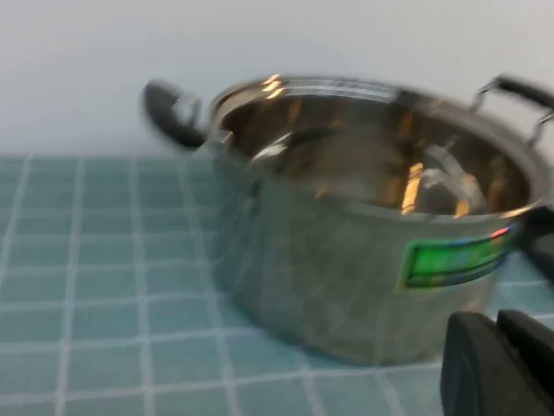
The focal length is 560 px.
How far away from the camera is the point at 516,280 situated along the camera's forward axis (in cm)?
49.7

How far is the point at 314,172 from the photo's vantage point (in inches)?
20.29

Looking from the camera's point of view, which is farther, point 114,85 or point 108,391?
point 114,85

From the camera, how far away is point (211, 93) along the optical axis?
587mm

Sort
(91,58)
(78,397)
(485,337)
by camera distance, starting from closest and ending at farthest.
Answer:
(485,337), (78,397), (91,58)

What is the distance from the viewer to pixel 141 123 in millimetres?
592

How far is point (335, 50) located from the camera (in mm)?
586

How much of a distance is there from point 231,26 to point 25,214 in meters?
0.260

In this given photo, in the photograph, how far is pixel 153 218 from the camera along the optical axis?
50.8 cm

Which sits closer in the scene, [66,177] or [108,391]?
[108,391]

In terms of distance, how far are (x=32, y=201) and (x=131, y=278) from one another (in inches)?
5.65

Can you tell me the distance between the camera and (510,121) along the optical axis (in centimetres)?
66.4

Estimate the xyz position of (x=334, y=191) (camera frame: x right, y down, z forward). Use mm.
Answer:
(54, -16, 525)

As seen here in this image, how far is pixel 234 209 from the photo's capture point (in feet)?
1.236

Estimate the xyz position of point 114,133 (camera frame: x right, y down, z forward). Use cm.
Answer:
(-17.1, -7.9, 59.3)

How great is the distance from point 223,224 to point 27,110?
0.941ft

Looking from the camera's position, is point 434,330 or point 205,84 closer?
point 434,330

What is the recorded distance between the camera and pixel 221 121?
38.5 centimetres

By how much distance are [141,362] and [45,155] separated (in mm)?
306

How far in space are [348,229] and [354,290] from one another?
4.6 centimetres

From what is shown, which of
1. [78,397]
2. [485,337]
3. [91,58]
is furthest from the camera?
[91,58]

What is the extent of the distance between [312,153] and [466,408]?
16.73 inches

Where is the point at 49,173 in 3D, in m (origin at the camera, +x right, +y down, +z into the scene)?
(-0.223, -0.034, 0.552)
